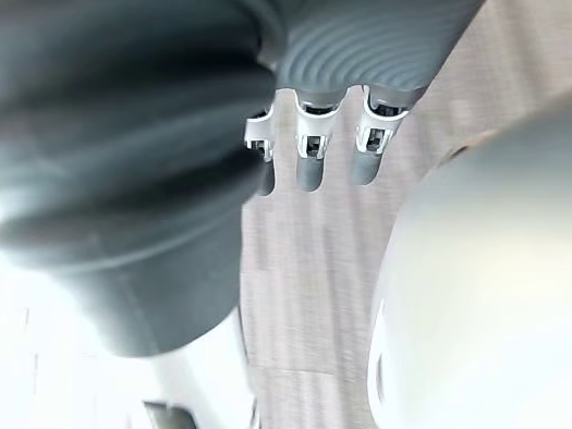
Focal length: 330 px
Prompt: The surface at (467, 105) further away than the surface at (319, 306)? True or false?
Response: False

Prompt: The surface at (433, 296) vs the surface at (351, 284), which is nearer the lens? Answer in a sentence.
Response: Comparing the surface at (433, 296) and the surface at (351, 284), the smaller distance from the camera belongs to the surface at (433, 296).

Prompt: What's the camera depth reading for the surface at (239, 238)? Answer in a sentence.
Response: The distance from the camera to the surface at (239, 238) is 7.1 centimeters.

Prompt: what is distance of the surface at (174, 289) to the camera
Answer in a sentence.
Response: The surface at (174, 289) has a depth from the camera of 6.1 centimeters.

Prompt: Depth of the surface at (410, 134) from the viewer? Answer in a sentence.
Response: From the lens, the surface at (410, 134) is about 59.6 centimeters away.

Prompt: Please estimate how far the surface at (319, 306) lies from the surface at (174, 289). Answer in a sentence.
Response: As the crow flies, the surface at (319, 306) to the surface at (174, 289) is 61.1 centimeters.

